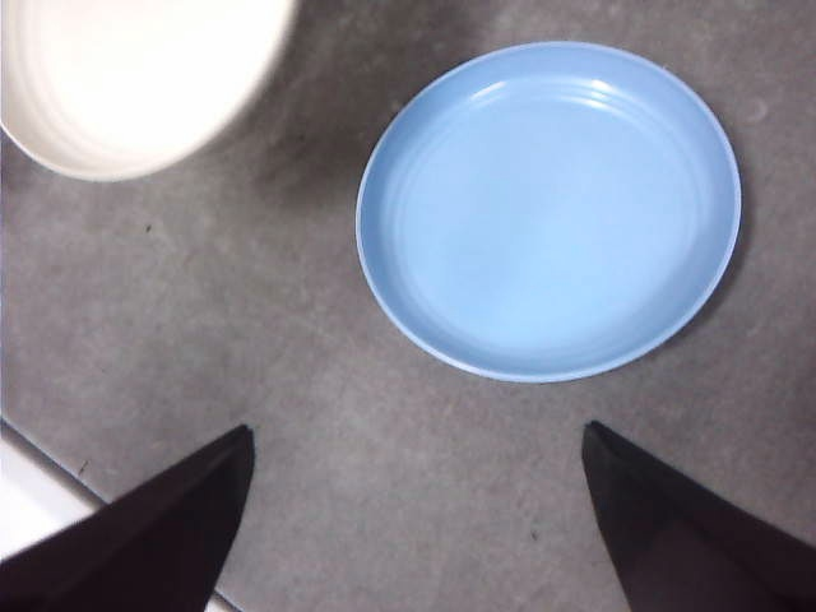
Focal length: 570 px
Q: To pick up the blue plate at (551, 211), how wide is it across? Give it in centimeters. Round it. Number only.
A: 20
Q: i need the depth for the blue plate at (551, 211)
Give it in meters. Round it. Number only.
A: 0.32
